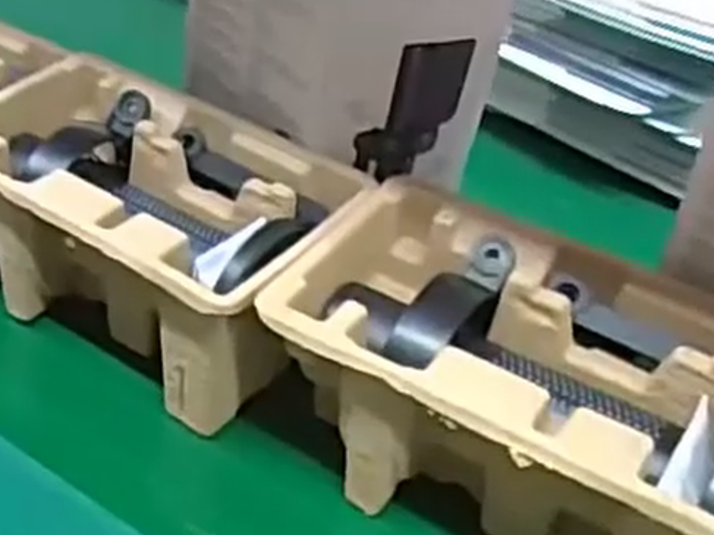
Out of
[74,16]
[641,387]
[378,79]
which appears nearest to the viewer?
[641,387]

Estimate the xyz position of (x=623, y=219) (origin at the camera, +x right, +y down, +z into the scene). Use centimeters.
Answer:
(19.2, -3.7, 87.1)

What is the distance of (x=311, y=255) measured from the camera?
1.820ft

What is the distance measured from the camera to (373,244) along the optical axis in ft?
1.961

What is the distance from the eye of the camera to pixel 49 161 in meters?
0.621

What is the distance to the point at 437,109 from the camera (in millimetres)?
670

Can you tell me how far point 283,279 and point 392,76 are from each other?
0.163m

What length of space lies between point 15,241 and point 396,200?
213 millimetres

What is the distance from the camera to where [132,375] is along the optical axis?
64.0 cm

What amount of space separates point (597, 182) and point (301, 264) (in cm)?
39.1

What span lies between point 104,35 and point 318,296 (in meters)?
0.665

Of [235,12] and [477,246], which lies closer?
[477,246]

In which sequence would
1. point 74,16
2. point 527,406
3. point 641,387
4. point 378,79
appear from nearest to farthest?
point 527,406
point 641,387
point 378,79
point 74,16

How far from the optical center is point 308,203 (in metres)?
0.611

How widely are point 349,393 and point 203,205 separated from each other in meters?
0.170

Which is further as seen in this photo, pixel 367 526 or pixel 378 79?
pixel 378 79

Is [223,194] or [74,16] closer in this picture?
[223,194]

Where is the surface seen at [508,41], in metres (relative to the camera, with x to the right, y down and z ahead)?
(0.112, -0.172, 0.877)

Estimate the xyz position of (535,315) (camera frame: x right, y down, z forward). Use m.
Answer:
(0.084, 0.023, 0.567)

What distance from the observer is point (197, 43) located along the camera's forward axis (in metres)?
0.707

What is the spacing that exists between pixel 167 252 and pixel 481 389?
0.164m

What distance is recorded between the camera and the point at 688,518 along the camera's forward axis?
0.460m

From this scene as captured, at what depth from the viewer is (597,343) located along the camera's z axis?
574mm
